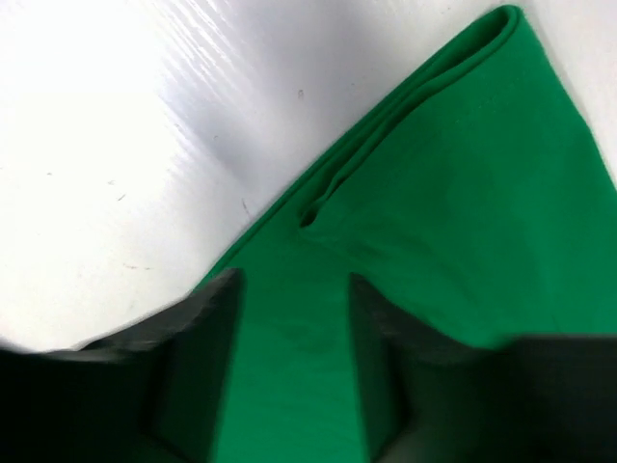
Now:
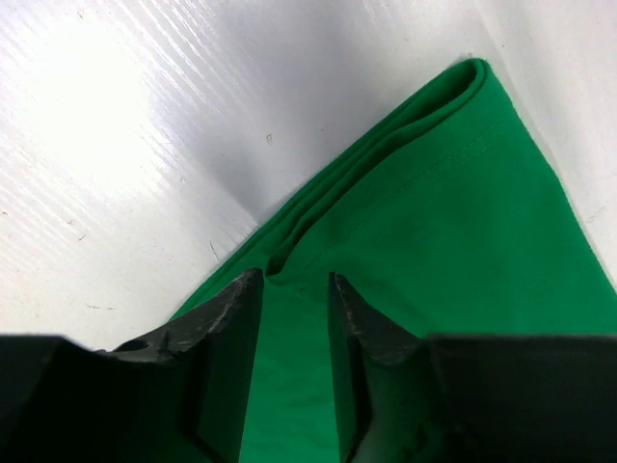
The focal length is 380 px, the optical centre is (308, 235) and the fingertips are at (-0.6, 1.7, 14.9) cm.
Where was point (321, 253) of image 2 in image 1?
[353, 209]
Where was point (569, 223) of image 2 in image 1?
[600, 176]
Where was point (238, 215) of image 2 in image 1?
[270, 173]
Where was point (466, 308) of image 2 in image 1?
[493, 265]
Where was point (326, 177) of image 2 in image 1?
[356, 135]
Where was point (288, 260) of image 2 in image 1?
[320, 216]
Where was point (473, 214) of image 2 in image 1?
[503, 168]
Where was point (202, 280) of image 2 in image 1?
[235, 239]
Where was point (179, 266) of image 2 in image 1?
[212, 226]
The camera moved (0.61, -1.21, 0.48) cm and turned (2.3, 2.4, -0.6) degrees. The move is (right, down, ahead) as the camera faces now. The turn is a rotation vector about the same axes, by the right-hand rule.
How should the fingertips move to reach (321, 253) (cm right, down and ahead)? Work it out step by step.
In image 1: (353, 209)
Lens distortion: small
Corrected for the turn = (353, 209) rotated by (-2.3, -2.4, 0.6) degrees = (337, 225)
Disparity in y = 225 - 253 = -28 px
Pixels from centre = 225 - 235 = -10 px
Depth = (focal length × move down - pixels from centre × move ahead) / disparity = (380 × (-1.21) - (-10) × 0.48) / (-28) = (-459.8 - (-4.8)) / (-28) = -455 / (-28) = 16.2 cm
Right of the camera = (x - centre x) × depth / focal length = (321 - 308) × 16.2 / 380 = 0.6 cm
Down from the camera = (y - centre y) × depth / focal length = (253 - 235) × 16.2 / 380 = 0.8 cm
Offset = (right, down, depth) - fingertips = (0.6, 0.8, 16.2) - (-0.6, 1.7, 14.9) = (1.2, -0.9, 1.3) cm
If I closed now, would that point be between the fingertips? maybe
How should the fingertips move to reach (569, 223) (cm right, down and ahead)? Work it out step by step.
In image 1: (600, 176)
Lens distortion: small
Corrected for the turn = (600, 176) rotated by (-2.3, -2.4, 0.6) degrees = (575, 196)
Disparity in y = 196 - 223 = -27 px
Pixels from centre = 196 - 235 = -39 px
Depth = (focal length × move down - pixels from centre × move ahead) / disparity = (380 × (-1.21) - (-39) × 0.48) / (-27) = (-459.8 - (-18.72)) / (-27) = -441.08 / (-27) = 16.3 cm
Right of the camera = (x - centre x) × depth / focal length = (569 - 308) × 16.3 / 380 = 11.2 cm
Down from the camera = (y - centre y) × depth / focal length = (223 - 235) × 16.3 / 380 = -0.5 cm
Offset = (right, down, depth) - fingertips = (11.2, -0.5, 16.3) - (-0.6, 1.7, 14.9) = (11.8, -2.2, 1.4) cm
If I closed now, would that point be between the fingertips? no
